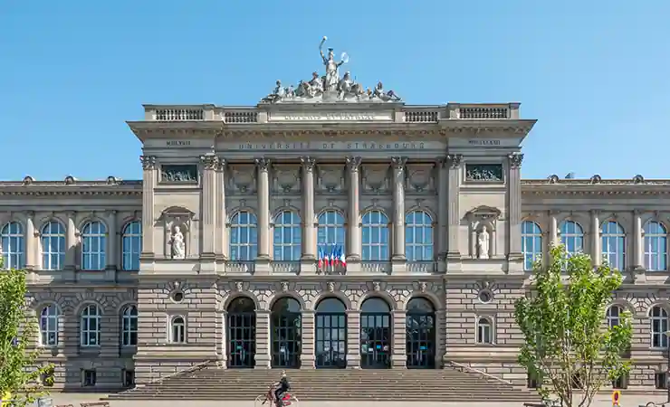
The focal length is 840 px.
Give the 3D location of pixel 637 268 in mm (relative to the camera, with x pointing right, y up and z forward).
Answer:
(21867, -4674, 60594)

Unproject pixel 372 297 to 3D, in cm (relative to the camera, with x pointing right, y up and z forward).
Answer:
(260, -649, 5816)

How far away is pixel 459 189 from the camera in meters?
57.4

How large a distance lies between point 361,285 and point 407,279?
10.4 feet

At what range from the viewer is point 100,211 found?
62.4m

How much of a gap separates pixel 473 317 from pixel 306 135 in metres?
16.8

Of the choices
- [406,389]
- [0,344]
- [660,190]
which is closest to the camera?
[0,344]

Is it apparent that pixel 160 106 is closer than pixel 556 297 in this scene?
No

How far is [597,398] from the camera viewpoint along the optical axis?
55219 millimetres

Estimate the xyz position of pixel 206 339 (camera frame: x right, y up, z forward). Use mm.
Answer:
(-8654, -9204, 56688)

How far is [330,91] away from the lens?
2322 inches

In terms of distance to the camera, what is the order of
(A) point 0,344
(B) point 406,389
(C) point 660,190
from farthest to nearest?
(C) point 660,190 → (B) point 406,389 → (A) point 0,344

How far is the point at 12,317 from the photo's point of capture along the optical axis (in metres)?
32.5

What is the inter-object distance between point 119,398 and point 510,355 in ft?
83.1

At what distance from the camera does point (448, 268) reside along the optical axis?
187 ft

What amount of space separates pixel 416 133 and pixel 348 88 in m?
5.87

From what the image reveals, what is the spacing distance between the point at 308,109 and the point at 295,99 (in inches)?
46.8

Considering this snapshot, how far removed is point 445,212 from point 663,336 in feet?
61.3

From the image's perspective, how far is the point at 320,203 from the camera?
193 feet

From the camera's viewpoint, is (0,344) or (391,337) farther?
(391,337)

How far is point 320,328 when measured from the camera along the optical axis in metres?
58.4

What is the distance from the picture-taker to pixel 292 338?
58344 millimetres

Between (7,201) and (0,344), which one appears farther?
(7,201)
